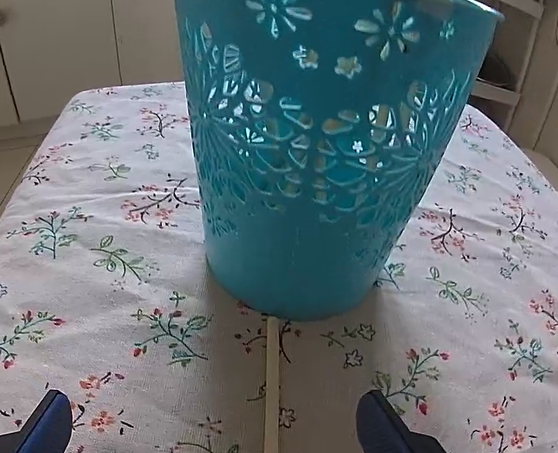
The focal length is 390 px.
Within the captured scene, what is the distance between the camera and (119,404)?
5.76 inches

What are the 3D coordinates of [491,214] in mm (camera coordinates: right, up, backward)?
(177, 16, -292)

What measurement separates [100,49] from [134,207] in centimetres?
97.1

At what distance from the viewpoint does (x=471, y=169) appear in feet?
1.113

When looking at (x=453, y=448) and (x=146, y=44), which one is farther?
(x=146, y=44)

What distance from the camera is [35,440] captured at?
0.071m

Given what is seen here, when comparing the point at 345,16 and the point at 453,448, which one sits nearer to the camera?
the point at 345,16

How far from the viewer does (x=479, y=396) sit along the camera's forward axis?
17.1cm

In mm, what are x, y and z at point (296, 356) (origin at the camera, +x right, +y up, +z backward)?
(9, -61, -178)

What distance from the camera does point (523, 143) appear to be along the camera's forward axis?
37.39 inches

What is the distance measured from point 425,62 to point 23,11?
1.185 metres

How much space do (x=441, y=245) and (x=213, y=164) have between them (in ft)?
0.570

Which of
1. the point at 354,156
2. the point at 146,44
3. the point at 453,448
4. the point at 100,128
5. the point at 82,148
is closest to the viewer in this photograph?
the point at 354,156

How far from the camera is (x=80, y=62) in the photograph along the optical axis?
98.4cm

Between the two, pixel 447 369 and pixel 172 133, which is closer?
pixel 447 369

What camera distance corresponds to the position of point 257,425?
0.150 metres

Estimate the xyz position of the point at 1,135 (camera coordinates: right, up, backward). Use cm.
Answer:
(-91.4, 35.3, -107.2)

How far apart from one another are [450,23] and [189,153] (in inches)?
9.40

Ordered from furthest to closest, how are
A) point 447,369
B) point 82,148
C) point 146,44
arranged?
point 146,44 > point 82,148 > point 447,369

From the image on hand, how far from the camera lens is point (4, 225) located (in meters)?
0.218

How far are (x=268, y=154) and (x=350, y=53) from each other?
0.151ft

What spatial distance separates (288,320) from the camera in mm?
194

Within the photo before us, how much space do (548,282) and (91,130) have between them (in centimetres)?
39.1
